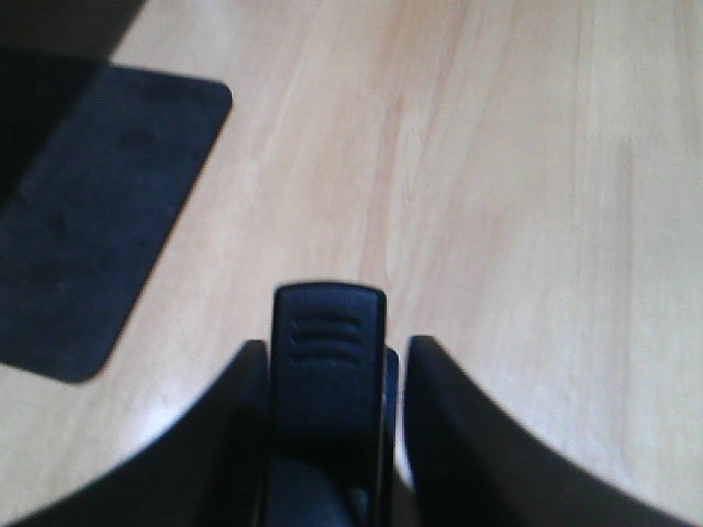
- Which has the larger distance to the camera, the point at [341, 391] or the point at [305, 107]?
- The point at [305, 107]
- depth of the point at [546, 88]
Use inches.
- About 11.5 inches
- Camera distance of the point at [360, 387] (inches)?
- About 4.1 inches
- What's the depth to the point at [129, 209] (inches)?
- About 10.9 inches
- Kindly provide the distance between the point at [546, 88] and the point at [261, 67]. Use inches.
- About 6.5 inches
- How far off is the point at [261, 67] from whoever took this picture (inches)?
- About 13.2 inches
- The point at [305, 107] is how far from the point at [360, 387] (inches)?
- About 9.1 inches
